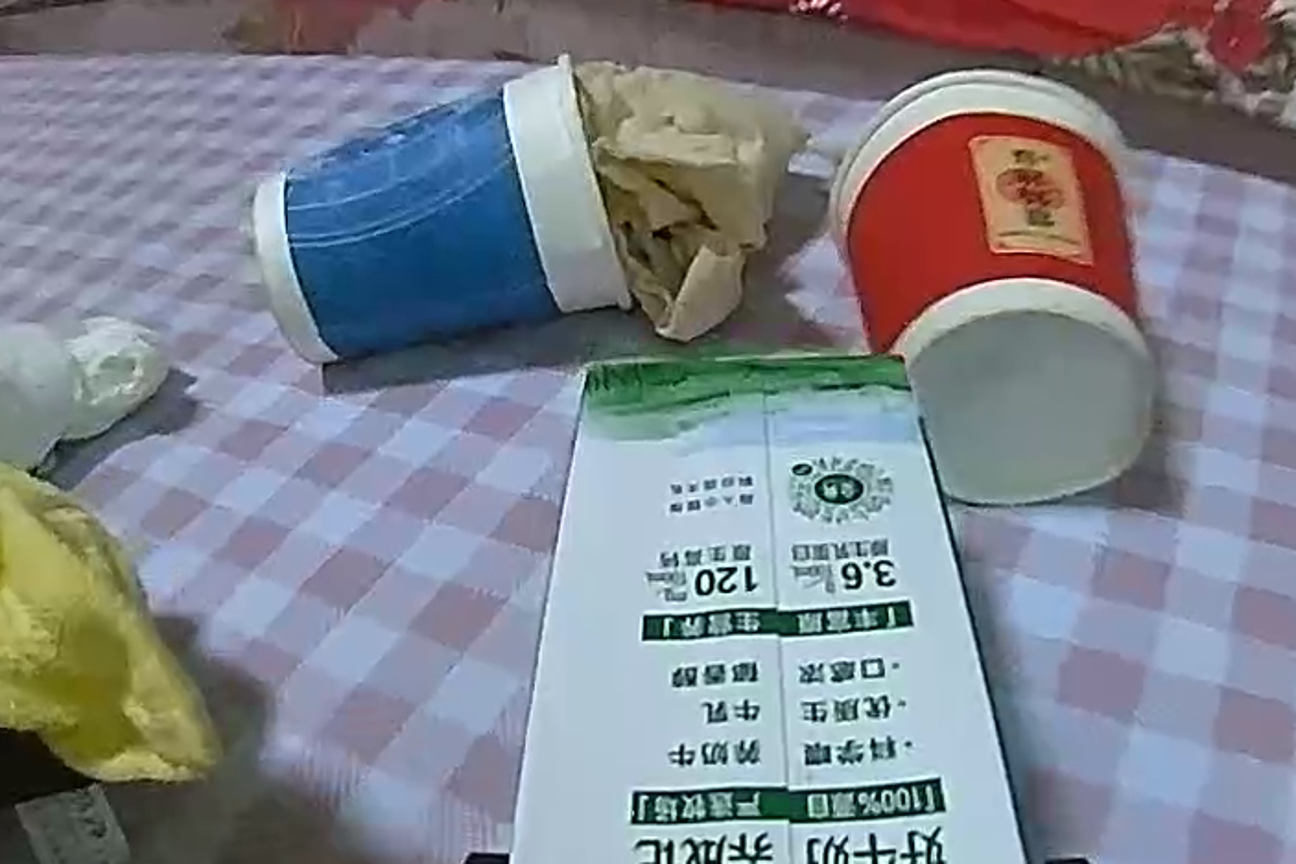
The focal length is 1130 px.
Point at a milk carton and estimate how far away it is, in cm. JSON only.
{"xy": [769, 759], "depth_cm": 11.7}
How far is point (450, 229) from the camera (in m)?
0.244
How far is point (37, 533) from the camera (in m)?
0.110
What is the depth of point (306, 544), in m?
0.229
